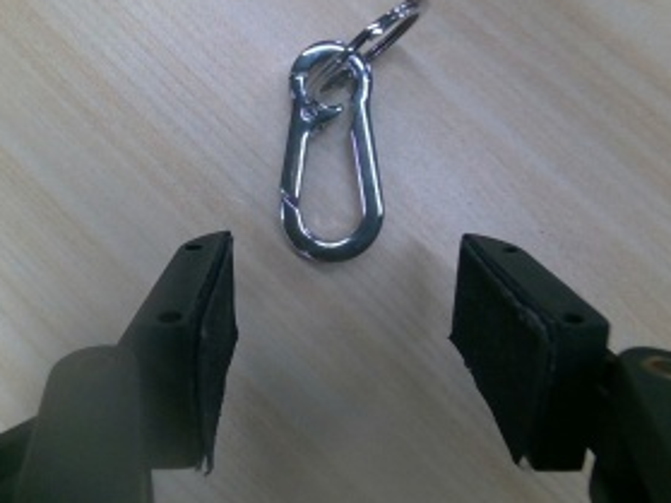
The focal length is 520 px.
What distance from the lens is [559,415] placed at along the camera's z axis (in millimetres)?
74

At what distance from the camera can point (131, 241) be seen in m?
0.120

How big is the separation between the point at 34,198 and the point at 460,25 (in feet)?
0.354

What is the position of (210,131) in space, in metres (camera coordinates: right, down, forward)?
(-0.029, -0.028, 0.120)

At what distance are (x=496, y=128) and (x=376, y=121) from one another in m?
0.028

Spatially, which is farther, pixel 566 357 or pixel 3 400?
pixel 3 400

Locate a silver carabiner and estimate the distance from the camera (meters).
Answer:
(333,152), 0.122 meters

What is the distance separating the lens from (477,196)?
0.411 ft

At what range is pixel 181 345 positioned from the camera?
2.67 inches

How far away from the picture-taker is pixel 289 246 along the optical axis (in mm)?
122

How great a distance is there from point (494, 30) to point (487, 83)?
0.49 inches

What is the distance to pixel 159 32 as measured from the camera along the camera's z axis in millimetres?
118

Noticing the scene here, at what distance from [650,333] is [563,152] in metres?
0.048

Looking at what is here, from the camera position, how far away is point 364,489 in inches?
4.94

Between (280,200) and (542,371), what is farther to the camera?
(280,200)

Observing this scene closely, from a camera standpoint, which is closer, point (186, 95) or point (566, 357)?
point (566, 357)

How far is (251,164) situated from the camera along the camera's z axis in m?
0.121

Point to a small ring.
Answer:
(390,22)

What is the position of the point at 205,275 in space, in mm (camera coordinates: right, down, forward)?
(-20, 4, 80)
